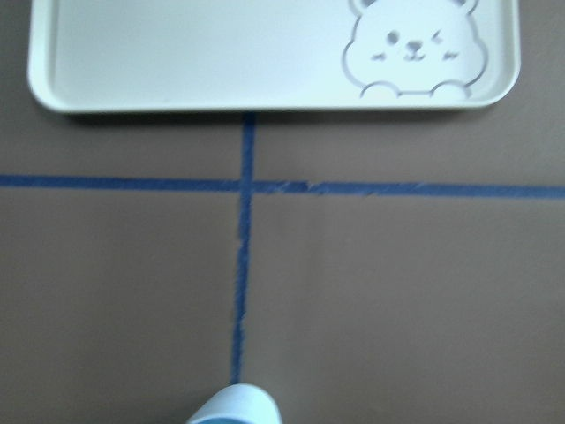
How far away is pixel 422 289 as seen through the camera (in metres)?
0.31

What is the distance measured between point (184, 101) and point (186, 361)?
20.3 centimetres

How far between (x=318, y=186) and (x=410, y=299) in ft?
0.37

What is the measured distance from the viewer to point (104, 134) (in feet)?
1.07

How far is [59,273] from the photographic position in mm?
320

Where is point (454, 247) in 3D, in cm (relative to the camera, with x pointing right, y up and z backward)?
(13.1, -2.8, -31.3)

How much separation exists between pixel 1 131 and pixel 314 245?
269 mm

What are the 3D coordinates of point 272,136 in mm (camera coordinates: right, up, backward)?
(-9, 59, -323)

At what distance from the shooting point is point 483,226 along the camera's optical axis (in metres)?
0.31

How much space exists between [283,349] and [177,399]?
9.0cm

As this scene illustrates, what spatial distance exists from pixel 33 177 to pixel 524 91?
0.40m

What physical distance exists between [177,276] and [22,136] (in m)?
0.17

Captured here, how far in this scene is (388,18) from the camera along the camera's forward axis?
32.6 cm

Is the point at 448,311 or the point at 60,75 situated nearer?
the point at 448,311

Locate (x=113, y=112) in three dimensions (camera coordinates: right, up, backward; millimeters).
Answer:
(-136, 78, -326)

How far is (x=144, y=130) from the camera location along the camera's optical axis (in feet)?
1.07

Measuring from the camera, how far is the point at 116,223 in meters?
0.32

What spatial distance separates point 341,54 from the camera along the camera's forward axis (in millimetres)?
325

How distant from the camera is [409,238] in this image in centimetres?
31.4
